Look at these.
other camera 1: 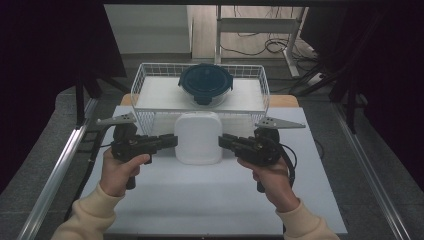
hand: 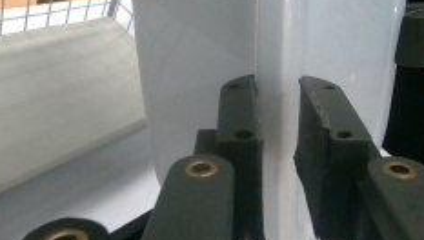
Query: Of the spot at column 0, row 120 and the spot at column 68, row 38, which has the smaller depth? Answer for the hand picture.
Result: Should be the spot at column 0, row 120.
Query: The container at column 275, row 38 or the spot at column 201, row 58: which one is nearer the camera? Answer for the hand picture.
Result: The container at column 275, row 38 is in front.
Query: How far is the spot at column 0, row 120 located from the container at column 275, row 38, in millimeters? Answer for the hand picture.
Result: Around 313 millimeters, point to point.
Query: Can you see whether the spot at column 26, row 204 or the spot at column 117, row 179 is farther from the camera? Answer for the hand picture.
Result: That's the spot at column 117, row 179.
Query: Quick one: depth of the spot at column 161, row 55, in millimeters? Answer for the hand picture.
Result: Roughly 149 millimeters.
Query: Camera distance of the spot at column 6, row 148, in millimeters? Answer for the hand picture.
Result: Around 337 millimeters.
